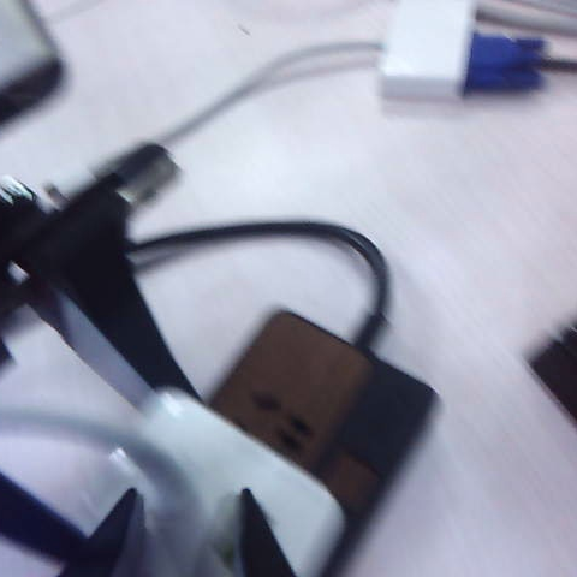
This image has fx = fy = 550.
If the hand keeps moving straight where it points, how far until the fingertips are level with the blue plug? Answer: 22.3 cm
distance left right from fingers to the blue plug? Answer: right: 13.2 cm
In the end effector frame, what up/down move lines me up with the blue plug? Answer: up: 3.5 cm
